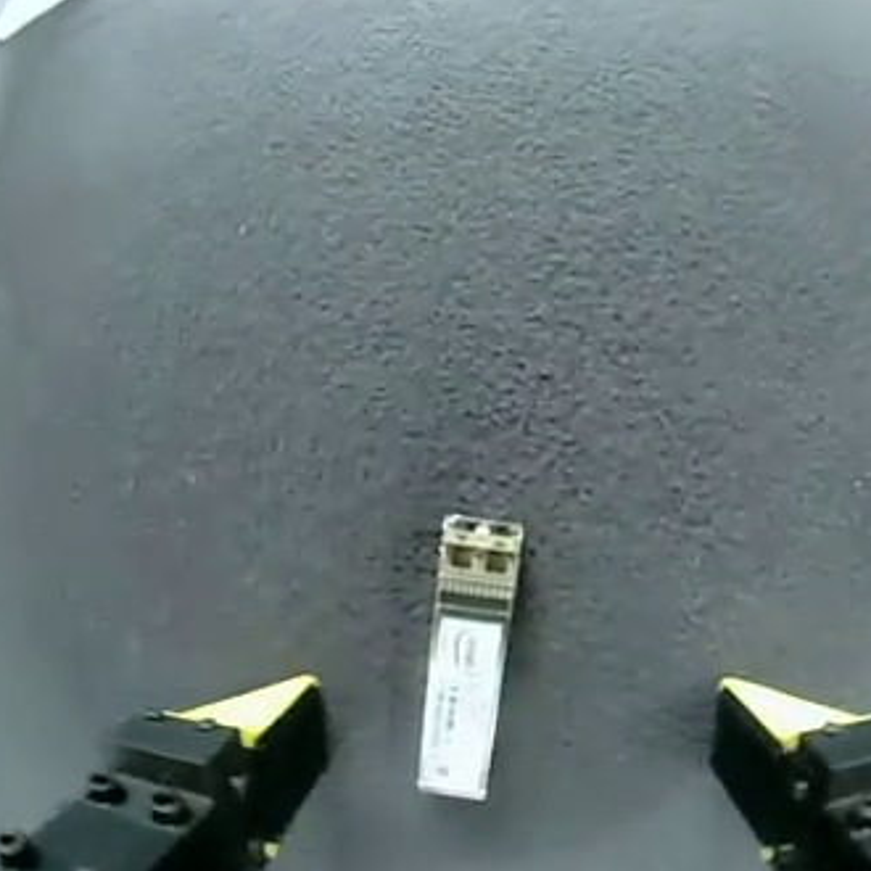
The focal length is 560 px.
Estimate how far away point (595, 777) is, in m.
0.103
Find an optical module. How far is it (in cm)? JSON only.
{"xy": [471, 690], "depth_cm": 9.4}
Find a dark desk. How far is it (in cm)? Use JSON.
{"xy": [518, 233], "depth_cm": 10.3}
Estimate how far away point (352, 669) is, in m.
0.103
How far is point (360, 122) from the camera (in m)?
0.103
